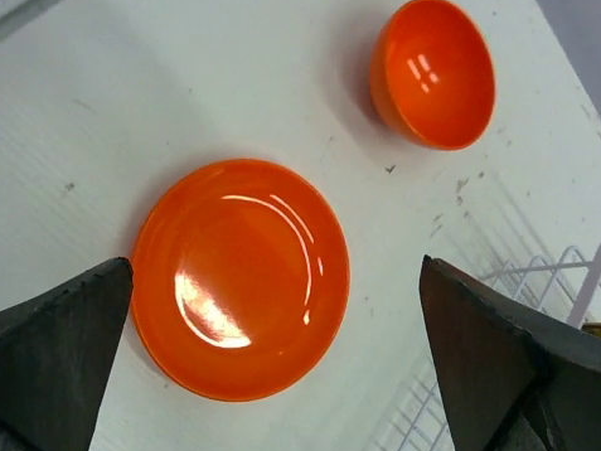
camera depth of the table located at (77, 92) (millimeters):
280
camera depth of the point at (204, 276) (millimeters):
310
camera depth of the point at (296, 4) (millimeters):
357
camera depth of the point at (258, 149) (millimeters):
337
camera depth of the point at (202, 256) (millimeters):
309
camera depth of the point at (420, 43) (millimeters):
371
